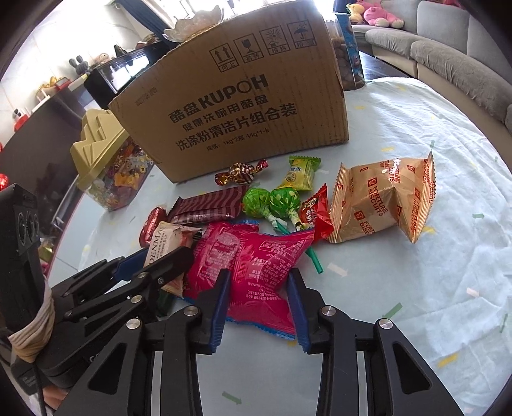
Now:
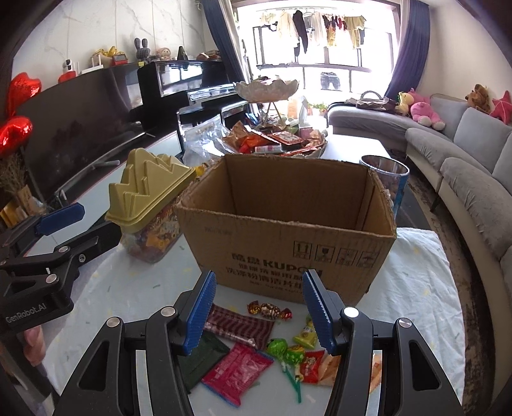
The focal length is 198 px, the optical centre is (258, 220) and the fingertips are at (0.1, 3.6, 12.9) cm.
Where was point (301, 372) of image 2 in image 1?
[303, 220]
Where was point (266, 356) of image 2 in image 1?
[248, 223]
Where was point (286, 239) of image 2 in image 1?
[201, 54]
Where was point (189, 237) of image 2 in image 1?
[132, 130]
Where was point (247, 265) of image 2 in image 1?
[189, 121]
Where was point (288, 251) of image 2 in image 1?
[212, 68]
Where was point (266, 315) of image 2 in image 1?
[238, 179]
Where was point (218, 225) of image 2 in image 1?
[143, 90]
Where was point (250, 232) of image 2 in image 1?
[169, 72]
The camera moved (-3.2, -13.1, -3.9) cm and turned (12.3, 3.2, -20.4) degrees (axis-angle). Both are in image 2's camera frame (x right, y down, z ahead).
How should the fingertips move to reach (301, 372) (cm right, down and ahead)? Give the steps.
Match in image 1: (303, 220)
Lens distortion: too large to triangulate
Depth by eye: about 17.1 cm
Right of the camera: about 4.9 cm
Down from the camera: about 17.1 cm
Offset = (right, down, depth) - fingertips = (4.9, 17.1, 17.1) - (0.1, 3.6, 12.9) = (4.8, 13.5, 4.2) cm
Between the fingers? no
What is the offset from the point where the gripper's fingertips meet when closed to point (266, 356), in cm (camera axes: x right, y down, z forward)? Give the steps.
Match in image 1: (248, 223)
Lens distortion: too large to triangulate
Depth by eye: about 19.2 cm
Right of the camera: about 0.9 cm
Down from the camera: about 16.0 cm
Offset = (right, down, depth) - fingertips = (0.9, 16.0, 19.2) - (0.1, 3.6, 12.9) = (0.8, 12.4, 6.3) cm
Between the fingers? no
